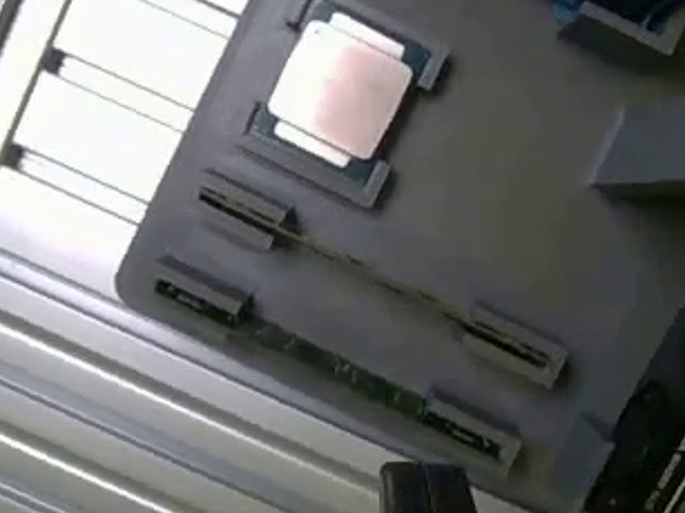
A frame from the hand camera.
- closer: the point at (641, 505) or the gray tray at (532, 181): the point at (641, 505)
- the point at (576, 233) depth (from camera): 33 centimeters
- camera-to-point at (83, 52) distance: 34 centimeters
- direct distance the processor chip at (344, 85)–the gray tray at (532, 181): 8 centimeters
- the point at (516, 360) camera distance: 31 centimeters
- the processor chip at (344, 85) camera distance: 31 centimeters
- the point at (273, 335) distance from viewpoint: 33 centimeters
